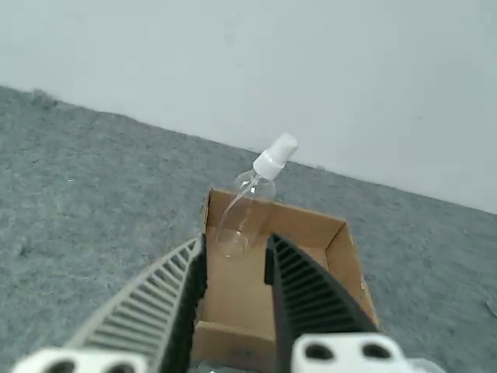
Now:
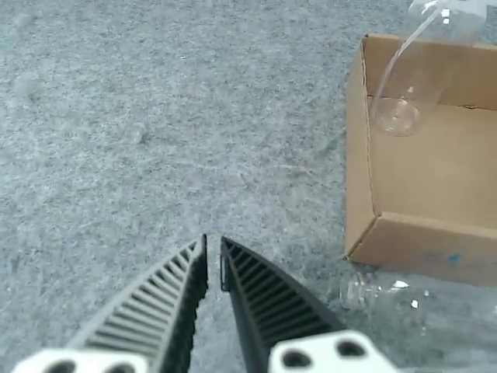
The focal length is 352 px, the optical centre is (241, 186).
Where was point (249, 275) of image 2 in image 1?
on the gripper
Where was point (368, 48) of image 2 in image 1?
[213, 197]
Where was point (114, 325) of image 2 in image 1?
on the gripper
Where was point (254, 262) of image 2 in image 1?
on the gripper
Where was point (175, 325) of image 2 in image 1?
on the gripper
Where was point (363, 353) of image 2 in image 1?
on the gripper
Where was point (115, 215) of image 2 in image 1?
out of view
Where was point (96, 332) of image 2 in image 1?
on the gripper
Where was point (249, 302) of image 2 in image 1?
on the gripper
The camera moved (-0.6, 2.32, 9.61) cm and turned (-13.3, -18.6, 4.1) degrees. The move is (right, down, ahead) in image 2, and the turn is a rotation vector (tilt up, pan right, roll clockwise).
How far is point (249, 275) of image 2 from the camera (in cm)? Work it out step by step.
Match in image 1: it moves with the camera, so can't triangulate
Depth by eye ≈ 10.8 cm
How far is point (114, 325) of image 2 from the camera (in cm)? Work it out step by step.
Match in image 1: it moves with the camera, so can't triangulate
Depth by eye ≈ 8.5 cm
